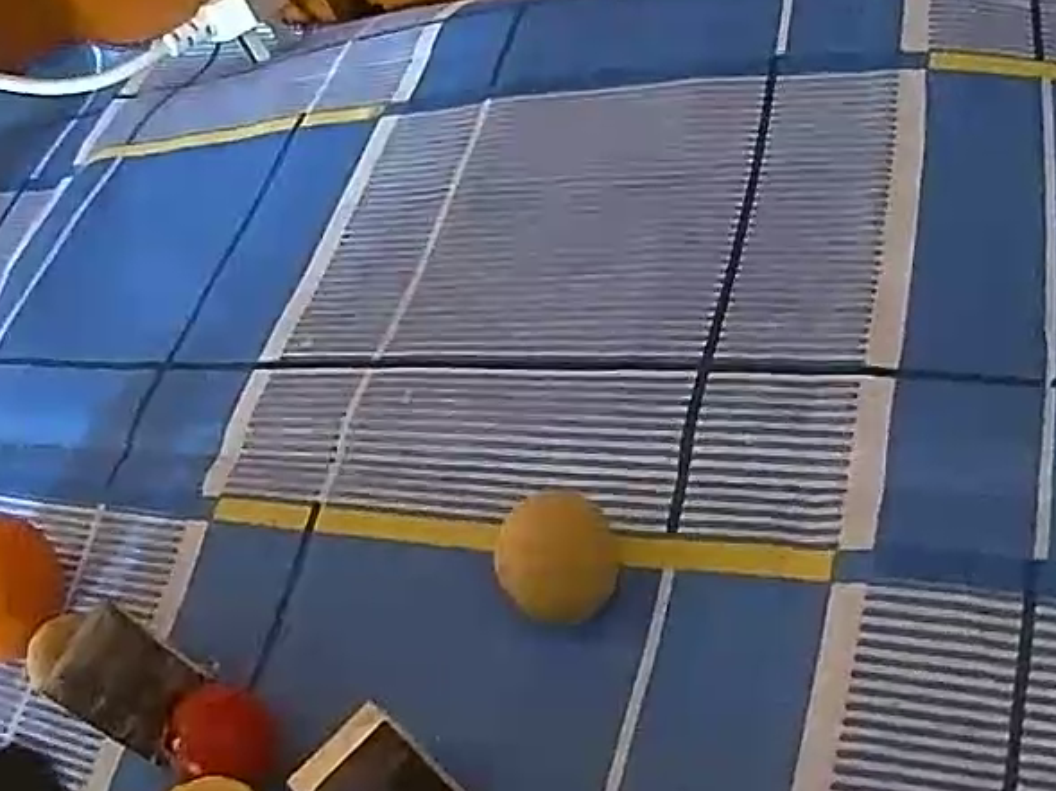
**Question:** Would the gripper, opening to 10mm, be wide enough for the tan ball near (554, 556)?
A. Yes
B. No
**Answer:** B

**Question:** With respect to the tan ball, does the red fruit near (225, 736) appear down or up in the frame?
A. down
B. up
**Answer:** A

**Question:** in the image, relative to the red fruit near (225, 736), is the tan ball left or right?
A. left
B. right
**Answer:** B

